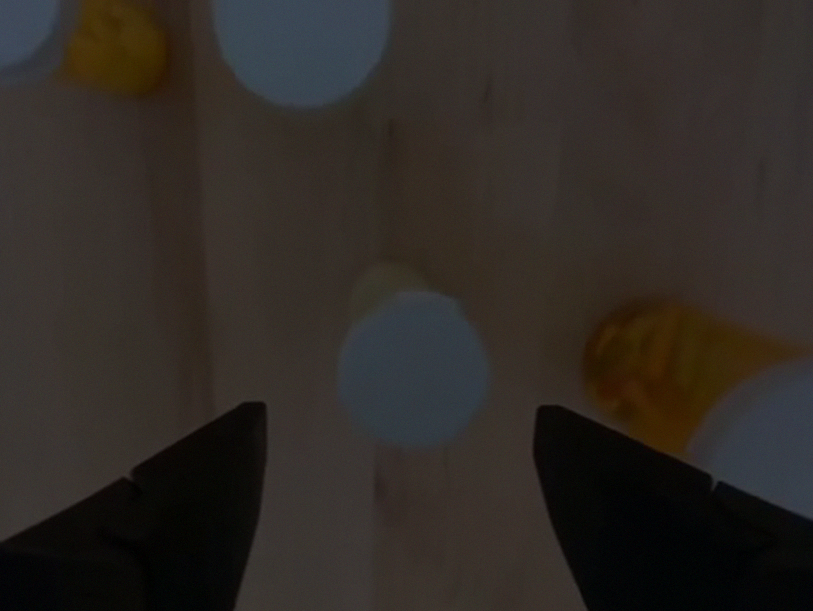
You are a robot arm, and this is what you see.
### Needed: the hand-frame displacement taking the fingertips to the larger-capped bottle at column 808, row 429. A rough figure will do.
7 cm to the right / 1 cm up / 1 cm back

